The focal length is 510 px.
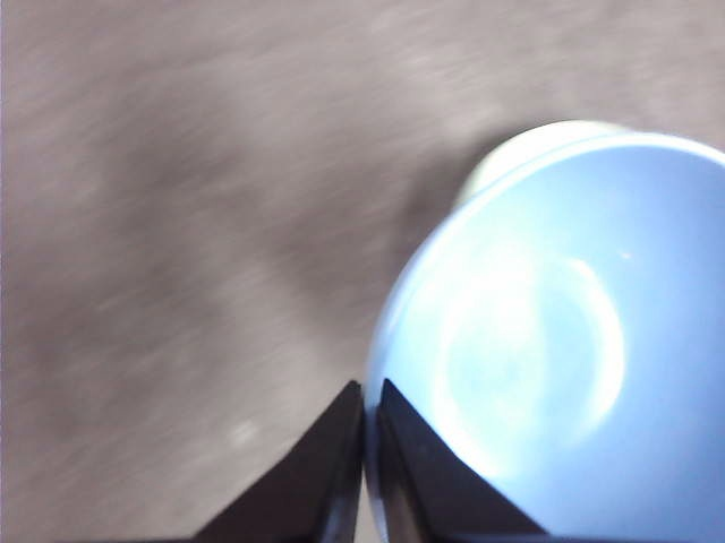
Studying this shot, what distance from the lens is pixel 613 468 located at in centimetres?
16.1

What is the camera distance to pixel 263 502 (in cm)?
7.4

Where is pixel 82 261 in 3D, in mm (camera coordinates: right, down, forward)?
(-151, -5, 270)

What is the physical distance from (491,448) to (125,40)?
0.303 meters

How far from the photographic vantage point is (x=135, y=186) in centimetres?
28.6

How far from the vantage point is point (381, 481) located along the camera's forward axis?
0.108 metres

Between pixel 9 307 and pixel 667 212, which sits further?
pixel 9 307

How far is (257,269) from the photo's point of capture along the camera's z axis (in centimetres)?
28.9

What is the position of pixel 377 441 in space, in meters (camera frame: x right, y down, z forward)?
(0.001, 0.035, 0.107)

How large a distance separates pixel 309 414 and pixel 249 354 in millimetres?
45

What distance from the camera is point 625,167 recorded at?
0.458 feet

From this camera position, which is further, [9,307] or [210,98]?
[210,98]

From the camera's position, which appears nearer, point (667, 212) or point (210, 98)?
point (667, 212)

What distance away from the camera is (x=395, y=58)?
0.349 meters

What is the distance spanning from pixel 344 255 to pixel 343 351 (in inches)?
2.25

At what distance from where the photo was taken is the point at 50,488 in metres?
0.241

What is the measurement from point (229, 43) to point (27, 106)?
11.9 centimetres

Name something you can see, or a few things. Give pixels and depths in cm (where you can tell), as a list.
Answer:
- plate (532,146)
- bowl (555,362): 16.8 cm
